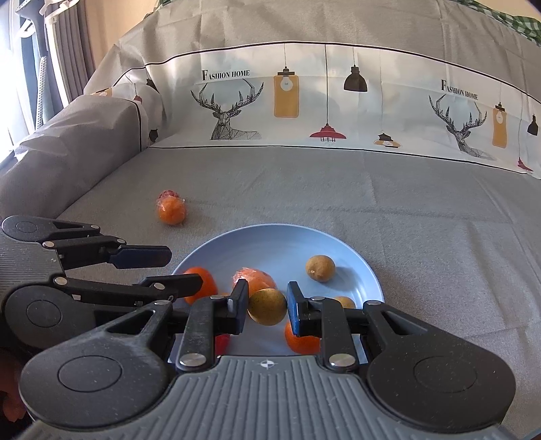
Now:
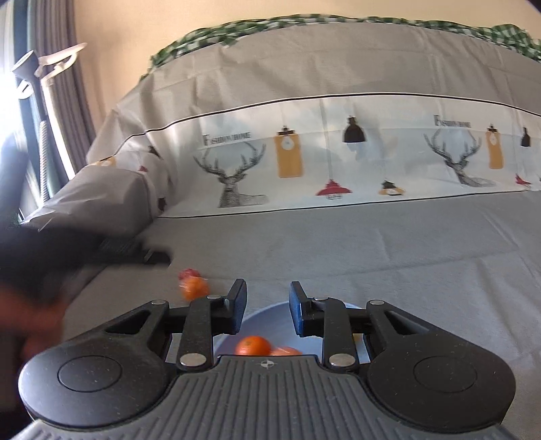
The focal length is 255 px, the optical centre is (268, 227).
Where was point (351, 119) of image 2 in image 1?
[353, 68]
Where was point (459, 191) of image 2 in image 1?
[457, 156]
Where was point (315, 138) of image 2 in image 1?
[315, 82]
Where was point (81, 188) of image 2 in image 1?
[74, 115]
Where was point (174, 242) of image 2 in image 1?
[159, 170]
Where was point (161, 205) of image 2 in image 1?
[152, 136]
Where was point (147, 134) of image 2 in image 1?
[146, 68]
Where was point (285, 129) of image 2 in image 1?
[285, 70]
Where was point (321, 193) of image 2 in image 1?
[315, 135]
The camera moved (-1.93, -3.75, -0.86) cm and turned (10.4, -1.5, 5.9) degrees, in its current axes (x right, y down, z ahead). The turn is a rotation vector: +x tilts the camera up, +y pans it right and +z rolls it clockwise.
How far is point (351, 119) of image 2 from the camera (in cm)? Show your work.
In image 1: (353, 68)
Lens distortion: too large to triangulate
Depth by eye ≈ 55.2 cm
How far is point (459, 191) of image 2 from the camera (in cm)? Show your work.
In image 1: (457, 156)
Lens distortion: too large to triangulate
Depth by eye ≈ 46.4 cm
